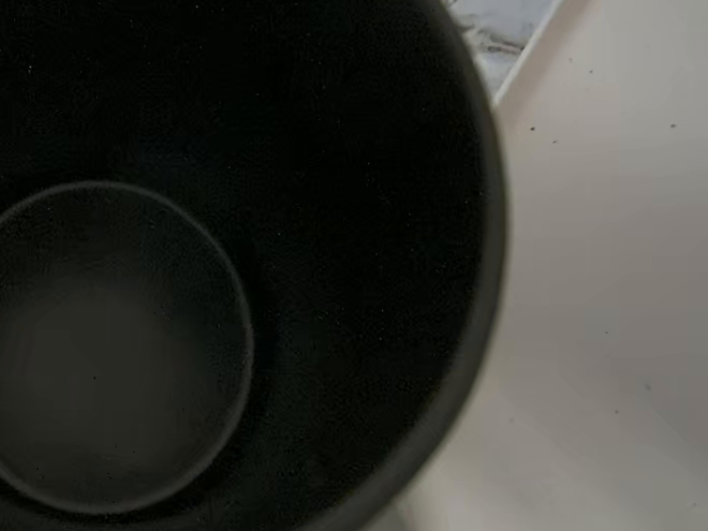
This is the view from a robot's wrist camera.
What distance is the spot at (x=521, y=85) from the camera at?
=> Close to 32.4 cm.
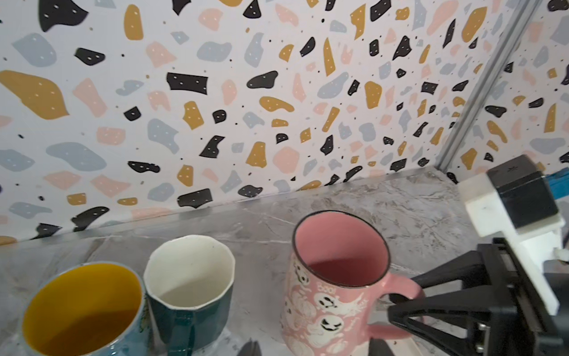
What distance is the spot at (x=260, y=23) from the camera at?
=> Close to 42.4 cm.
